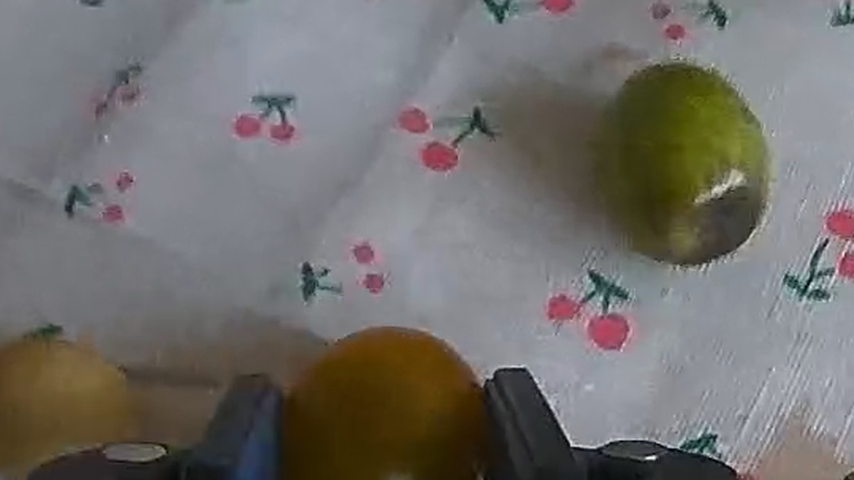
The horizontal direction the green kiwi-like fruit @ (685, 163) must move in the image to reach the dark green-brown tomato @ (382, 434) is left.
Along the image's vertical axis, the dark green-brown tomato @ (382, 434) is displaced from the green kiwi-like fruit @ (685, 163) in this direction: down.
